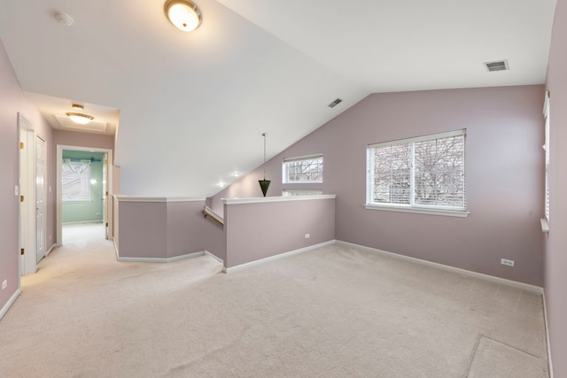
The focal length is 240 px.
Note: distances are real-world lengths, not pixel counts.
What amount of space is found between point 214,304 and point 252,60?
3.03 m

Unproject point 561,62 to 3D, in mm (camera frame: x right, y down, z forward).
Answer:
(1638, -747, 1391)

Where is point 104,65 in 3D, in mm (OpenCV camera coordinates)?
(-2118, -1453, 2783)

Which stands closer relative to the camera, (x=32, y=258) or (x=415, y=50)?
(x=415, y=50)

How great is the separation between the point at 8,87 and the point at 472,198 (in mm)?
5823

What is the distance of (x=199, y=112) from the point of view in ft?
12.8

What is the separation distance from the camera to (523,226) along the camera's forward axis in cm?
300

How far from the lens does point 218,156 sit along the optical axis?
5.50 m

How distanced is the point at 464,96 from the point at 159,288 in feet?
16.1

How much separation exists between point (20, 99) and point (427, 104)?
5.65m

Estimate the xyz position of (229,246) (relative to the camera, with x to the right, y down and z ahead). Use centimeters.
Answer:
(-79, 85, 349)

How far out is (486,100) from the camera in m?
3.21

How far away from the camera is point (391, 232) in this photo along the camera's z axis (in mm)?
4266

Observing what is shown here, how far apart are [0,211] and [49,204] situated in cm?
293

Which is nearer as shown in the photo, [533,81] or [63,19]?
[63,19]

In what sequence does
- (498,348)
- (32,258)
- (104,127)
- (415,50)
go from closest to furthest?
(498,348) < (415,50) < (32,258) < (104,127)

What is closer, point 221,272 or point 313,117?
point 221,272

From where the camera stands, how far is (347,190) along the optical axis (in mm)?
4949

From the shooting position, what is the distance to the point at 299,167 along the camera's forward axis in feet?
20.0

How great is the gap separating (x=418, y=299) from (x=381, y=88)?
3338 mm

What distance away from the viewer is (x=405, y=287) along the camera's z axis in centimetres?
301

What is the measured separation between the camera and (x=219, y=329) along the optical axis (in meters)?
2.09

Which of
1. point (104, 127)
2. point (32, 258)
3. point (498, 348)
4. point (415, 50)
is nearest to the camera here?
point (498, 348)
